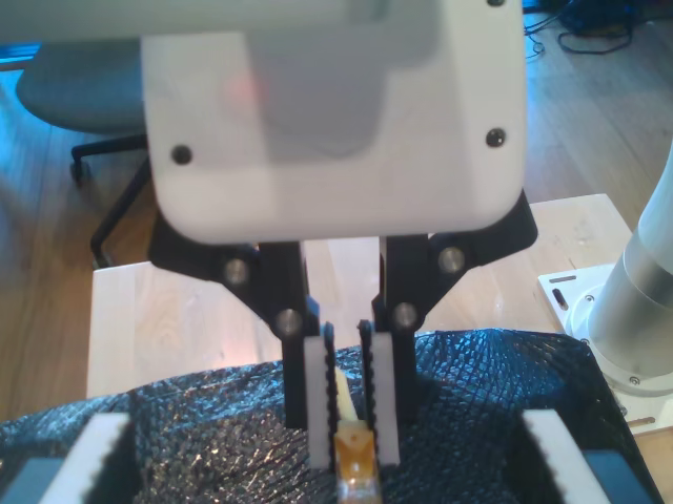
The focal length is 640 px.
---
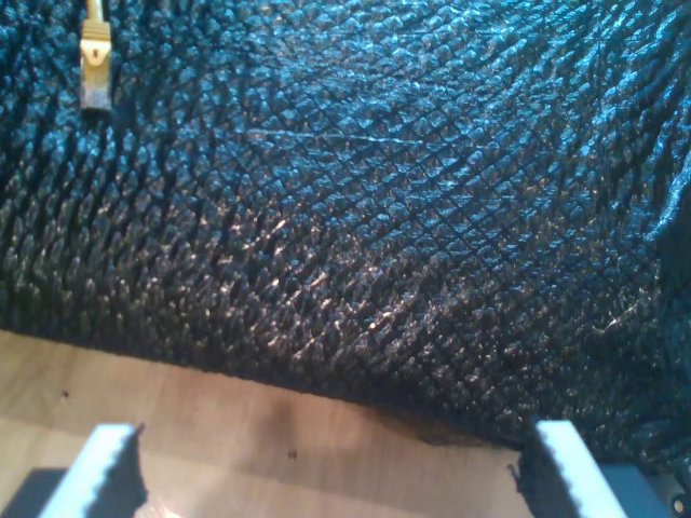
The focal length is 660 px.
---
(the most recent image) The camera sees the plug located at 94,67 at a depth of 0.9 ft.
